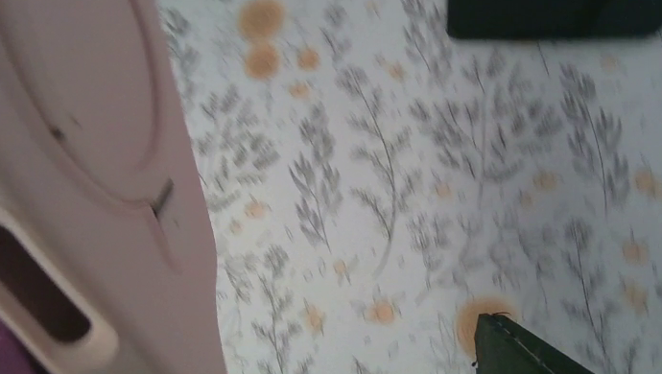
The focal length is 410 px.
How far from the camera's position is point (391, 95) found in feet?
1.013

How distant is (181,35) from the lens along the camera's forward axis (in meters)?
0.349

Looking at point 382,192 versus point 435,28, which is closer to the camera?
point 382,192

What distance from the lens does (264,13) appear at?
343mm

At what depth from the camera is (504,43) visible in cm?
30.6

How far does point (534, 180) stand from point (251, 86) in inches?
8.67

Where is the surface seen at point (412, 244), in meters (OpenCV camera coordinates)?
(0.055, 0.039, 0.280)

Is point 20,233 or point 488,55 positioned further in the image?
point 488,55

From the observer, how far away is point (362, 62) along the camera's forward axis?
31.9 cm

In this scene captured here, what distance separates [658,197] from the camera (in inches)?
10.41

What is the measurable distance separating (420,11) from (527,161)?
141mm

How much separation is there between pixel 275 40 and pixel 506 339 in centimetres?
30.5

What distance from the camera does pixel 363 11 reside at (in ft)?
1.082

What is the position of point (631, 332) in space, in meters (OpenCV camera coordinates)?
(0.184, 0.089, 0.248)

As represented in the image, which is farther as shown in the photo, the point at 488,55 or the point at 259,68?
the point at 259,68

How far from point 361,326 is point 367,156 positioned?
118mm

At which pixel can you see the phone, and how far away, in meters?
(557, 1), 0.302 meters

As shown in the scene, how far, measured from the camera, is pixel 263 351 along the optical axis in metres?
0.277
